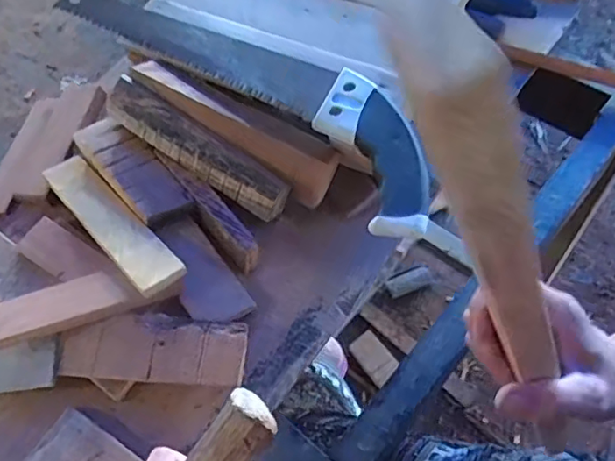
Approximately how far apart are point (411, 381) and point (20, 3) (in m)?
2.142

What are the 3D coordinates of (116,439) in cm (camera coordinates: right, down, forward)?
(-15.4, 16.8, 45.2)

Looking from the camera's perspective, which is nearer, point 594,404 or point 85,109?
point 594,404

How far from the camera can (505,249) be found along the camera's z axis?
0.676ft

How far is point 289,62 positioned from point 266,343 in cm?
25.5

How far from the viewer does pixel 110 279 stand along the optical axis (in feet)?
1.605

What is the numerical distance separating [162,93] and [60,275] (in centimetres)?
19.7

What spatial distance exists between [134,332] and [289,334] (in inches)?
5.13

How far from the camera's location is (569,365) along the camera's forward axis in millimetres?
320

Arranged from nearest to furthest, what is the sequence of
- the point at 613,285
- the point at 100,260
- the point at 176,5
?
1. the point at 100,260
2. the point at 176,5
3. the point at 613,285

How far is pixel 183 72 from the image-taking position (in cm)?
57.1

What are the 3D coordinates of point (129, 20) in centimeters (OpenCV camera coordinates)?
(-19.1, -22.5, 60.2)

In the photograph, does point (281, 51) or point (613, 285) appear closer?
point (281, 51)

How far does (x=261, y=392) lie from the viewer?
463 mm

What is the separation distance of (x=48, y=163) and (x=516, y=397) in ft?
1.684

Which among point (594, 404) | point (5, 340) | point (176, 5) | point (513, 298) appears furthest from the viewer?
point (176, 5)

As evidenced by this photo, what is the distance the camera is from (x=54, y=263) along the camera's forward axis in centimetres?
52.1

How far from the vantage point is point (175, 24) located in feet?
1.925

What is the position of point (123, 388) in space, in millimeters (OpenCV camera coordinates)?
(-154, 132, 469)

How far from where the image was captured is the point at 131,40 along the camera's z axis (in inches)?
23.49

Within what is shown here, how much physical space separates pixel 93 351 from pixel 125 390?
43 mm

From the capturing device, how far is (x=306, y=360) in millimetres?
478

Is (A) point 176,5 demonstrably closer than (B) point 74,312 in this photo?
No
